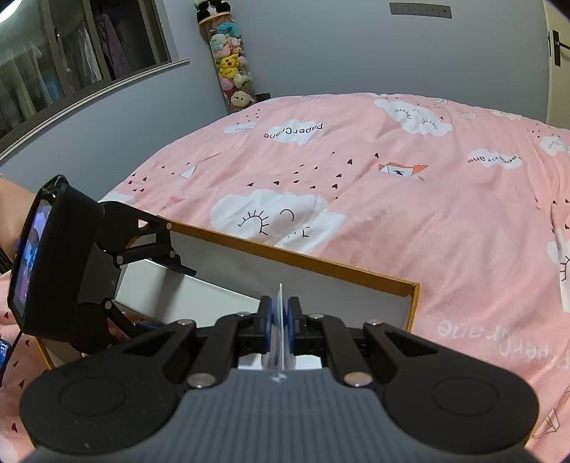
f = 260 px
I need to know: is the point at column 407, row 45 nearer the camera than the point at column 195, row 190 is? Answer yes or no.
No
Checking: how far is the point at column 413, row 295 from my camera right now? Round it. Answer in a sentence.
It's about 18 cm away.
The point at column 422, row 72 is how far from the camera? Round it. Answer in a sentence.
I'd say 135 cm.
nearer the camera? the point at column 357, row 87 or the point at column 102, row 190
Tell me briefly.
The point at column 102, row 190, it seems.
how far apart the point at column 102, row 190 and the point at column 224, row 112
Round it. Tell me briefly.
About 126 cm.
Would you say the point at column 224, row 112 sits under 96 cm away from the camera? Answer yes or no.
No
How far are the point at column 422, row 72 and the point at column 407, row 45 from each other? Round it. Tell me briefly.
Around 21 cm, point to point.
